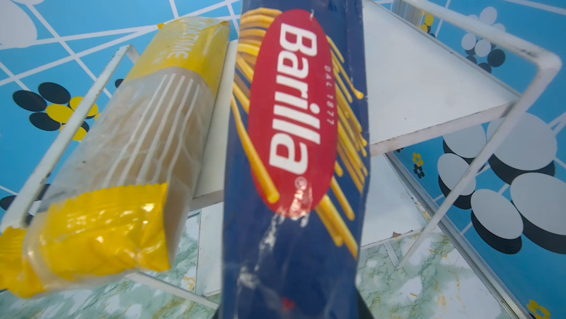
Suppose a calibration error shifted a marker from the Barilla spaghetti pack at [297, 162] to the yellow Pastatime spaghetti pack at [105, 229]. In which direction is the shift, right or left?

Left.

If the robot visits the Barilla spaghetti pack at [297, 162] first and then the yellow Pastatime spaghetti pack at [105, 229], which way does it travel between them, left or right?

Left.

